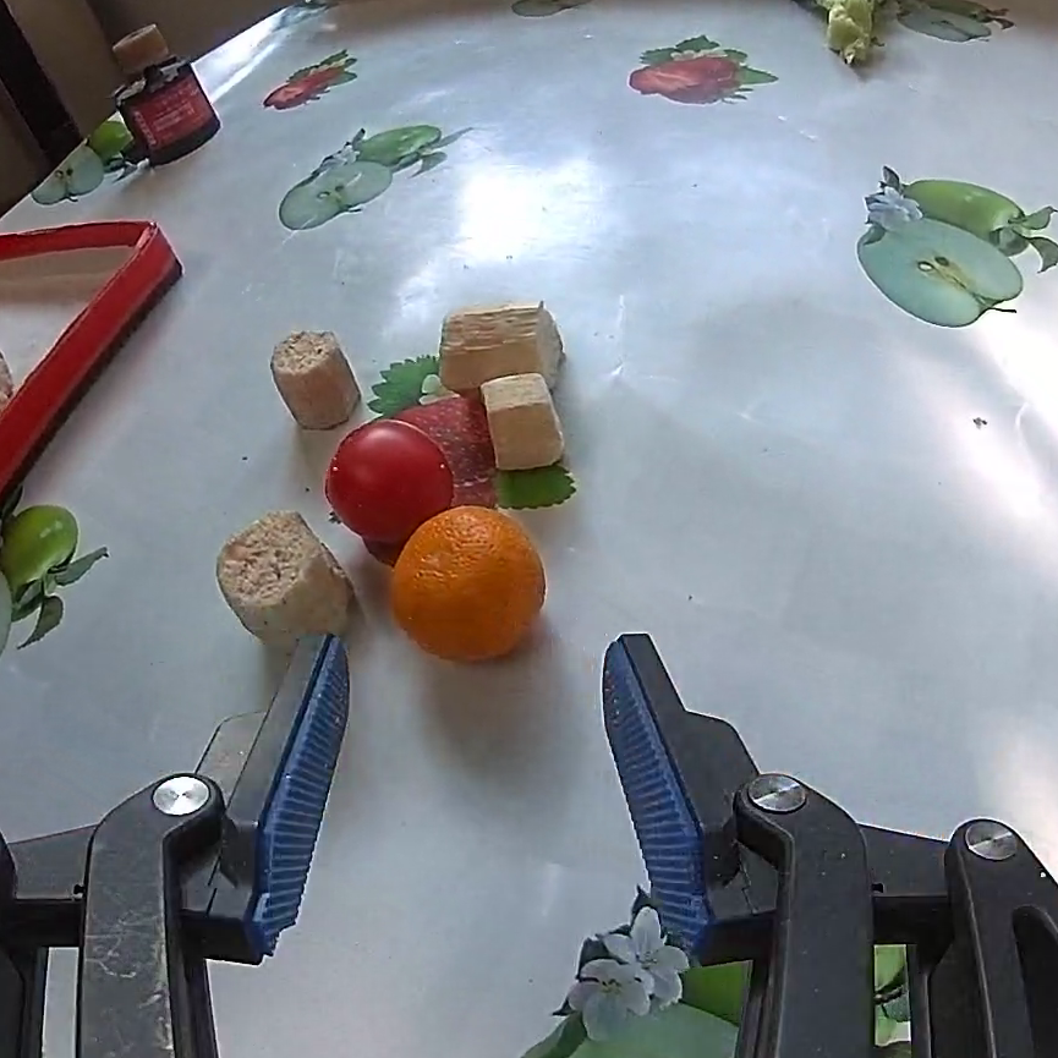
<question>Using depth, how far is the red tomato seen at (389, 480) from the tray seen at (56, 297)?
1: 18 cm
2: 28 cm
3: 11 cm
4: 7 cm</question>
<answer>2</answer>
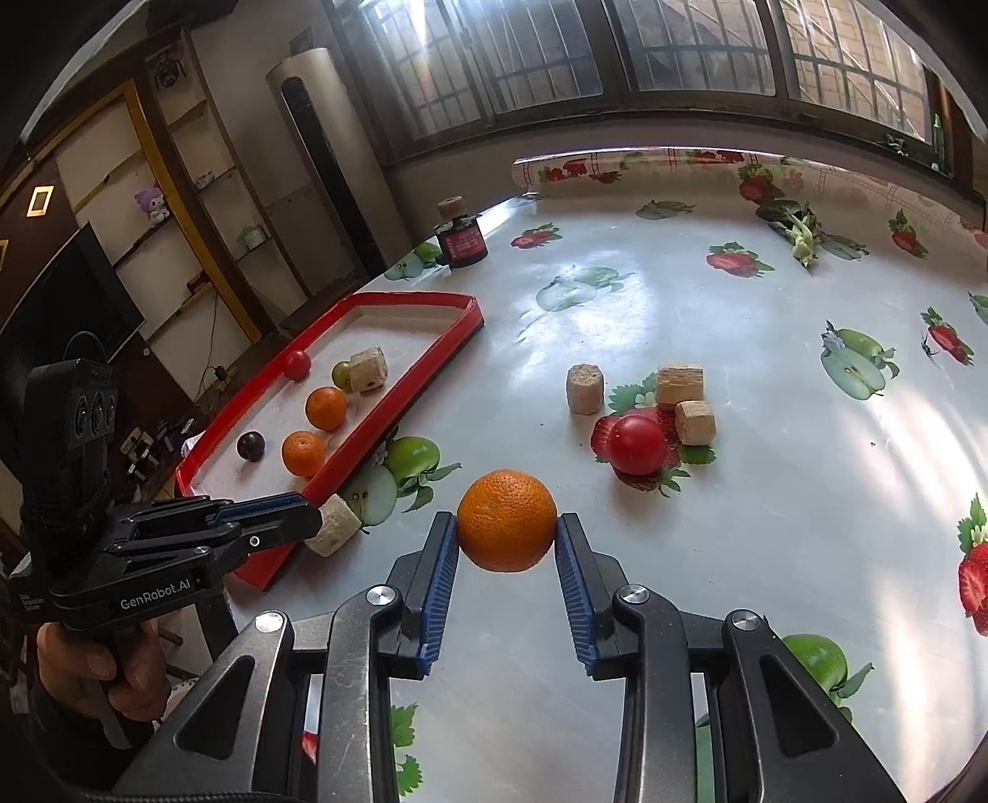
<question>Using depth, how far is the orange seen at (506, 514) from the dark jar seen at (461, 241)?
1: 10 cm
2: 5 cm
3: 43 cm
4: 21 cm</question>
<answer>3</answer>
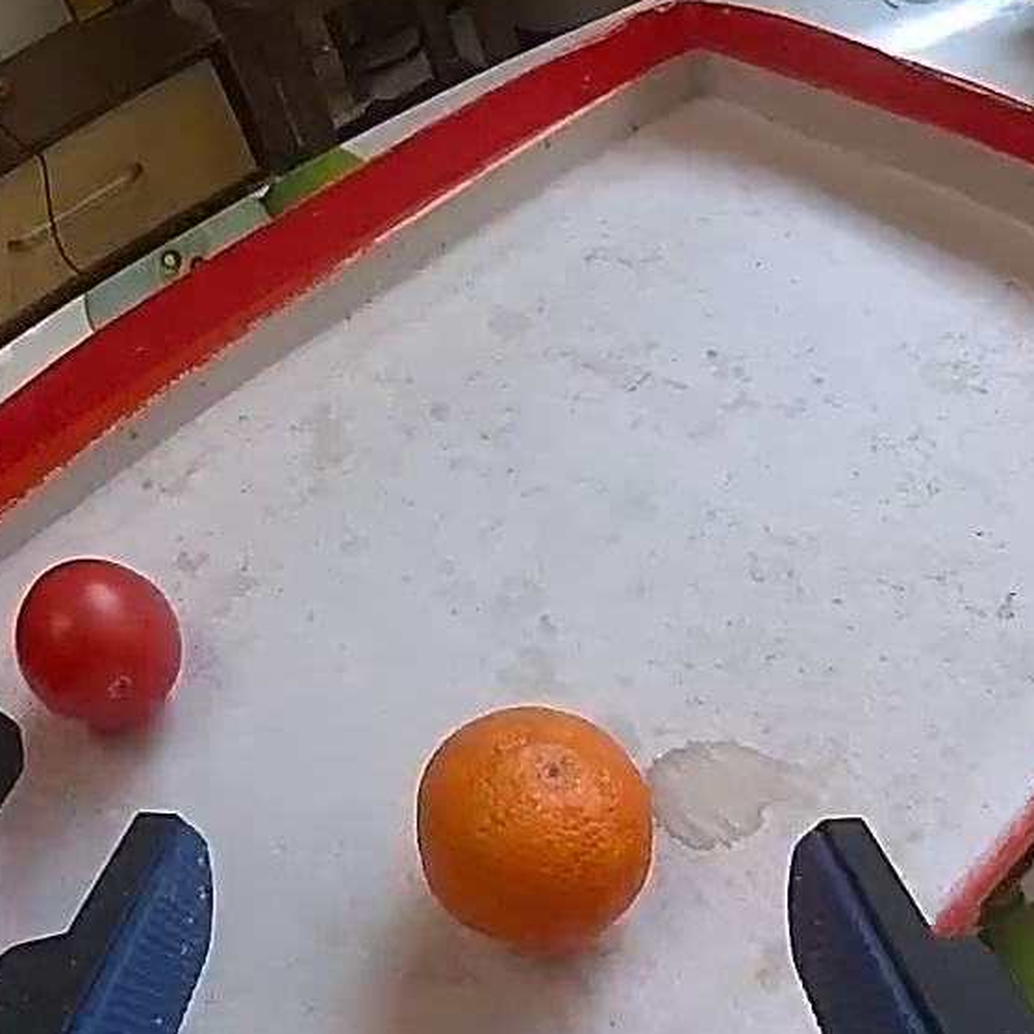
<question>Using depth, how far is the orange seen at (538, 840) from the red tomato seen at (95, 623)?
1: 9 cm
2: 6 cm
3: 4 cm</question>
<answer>1</answer>
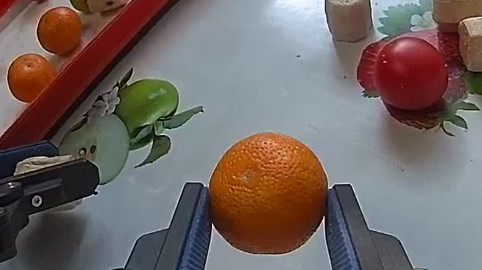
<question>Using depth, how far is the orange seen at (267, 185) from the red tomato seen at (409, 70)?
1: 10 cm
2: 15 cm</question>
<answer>1</answer>
